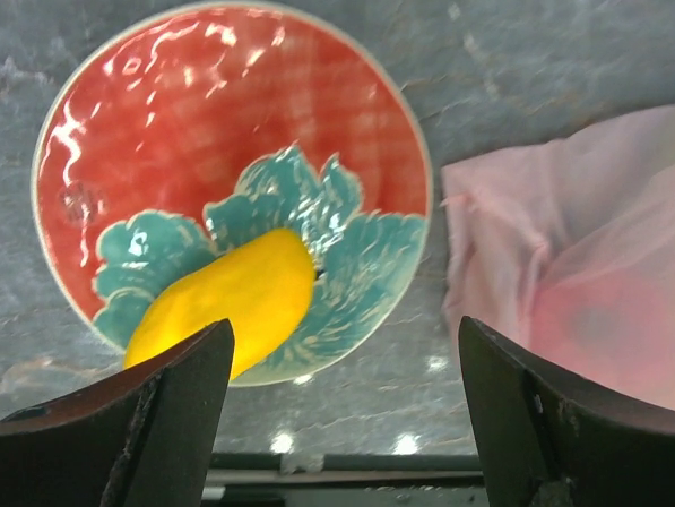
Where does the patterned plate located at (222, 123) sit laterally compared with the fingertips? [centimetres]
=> 6.9 cm to the left.
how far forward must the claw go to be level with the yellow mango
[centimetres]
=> 6.2 cm.
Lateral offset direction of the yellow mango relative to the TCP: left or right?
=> Left.
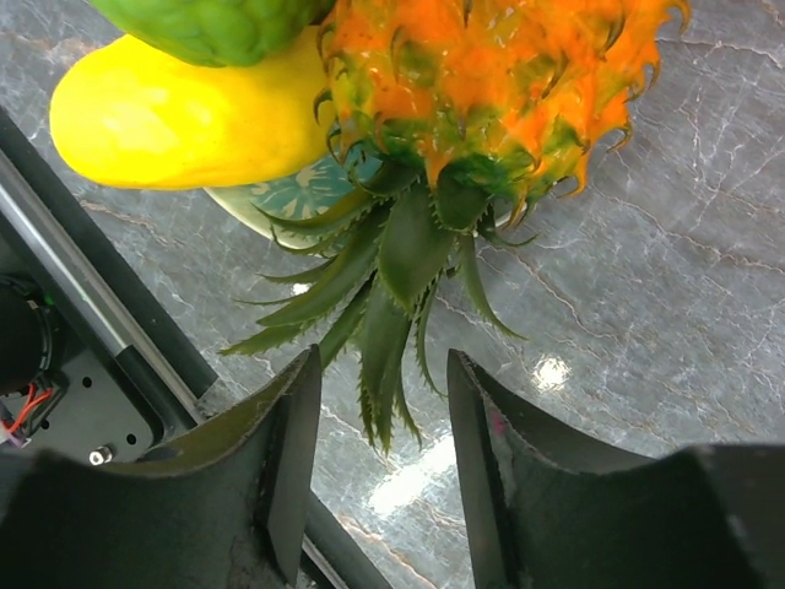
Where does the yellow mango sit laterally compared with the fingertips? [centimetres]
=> 8.4 cm to the left.
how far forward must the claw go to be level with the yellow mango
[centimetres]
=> 7.3 cm.
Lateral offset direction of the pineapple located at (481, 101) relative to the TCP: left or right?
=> Right.
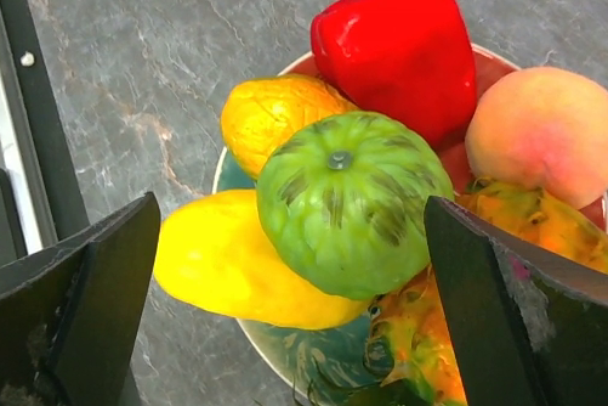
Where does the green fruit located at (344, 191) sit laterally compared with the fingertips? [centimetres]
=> 1.8 cm to the right.
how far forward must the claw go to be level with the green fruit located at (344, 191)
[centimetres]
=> 1.1 cm.
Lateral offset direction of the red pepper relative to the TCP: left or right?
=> Right.
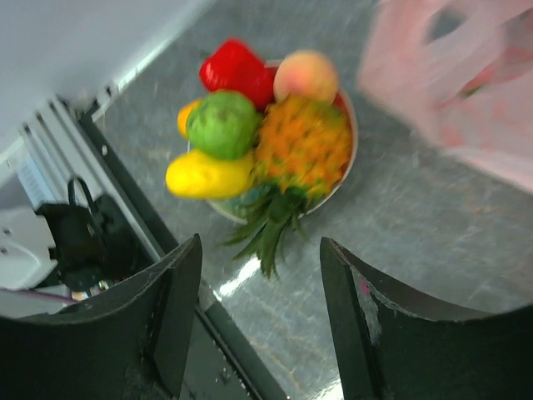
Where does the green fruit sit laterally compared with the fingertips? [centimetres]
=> 3.7 cm to the left.
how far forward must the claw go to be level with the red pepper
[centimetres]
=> 28.0 cm.
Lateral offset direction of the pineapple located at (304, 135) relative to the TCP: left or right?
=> Right.
